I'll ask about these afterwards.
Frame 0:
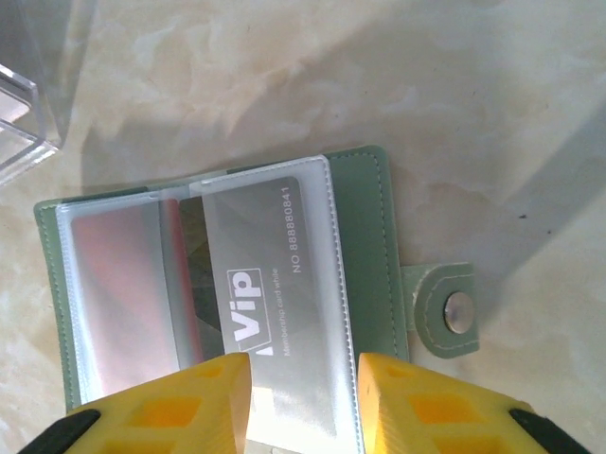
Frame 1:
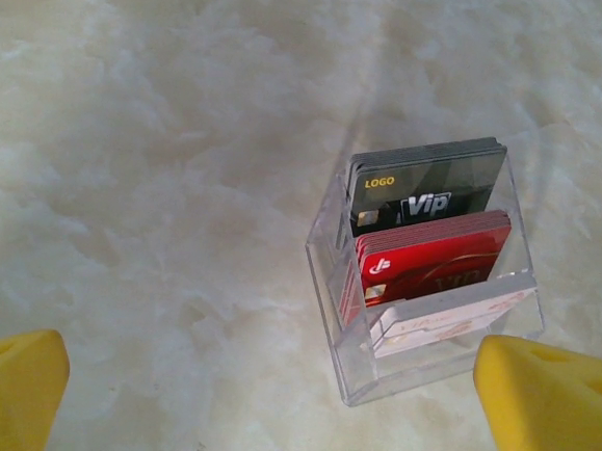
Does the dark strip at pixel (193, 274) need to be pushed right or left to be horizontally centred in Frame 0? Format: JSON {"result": "right"}
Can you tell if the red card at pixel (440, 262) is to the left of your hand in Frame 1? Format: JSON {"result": false}
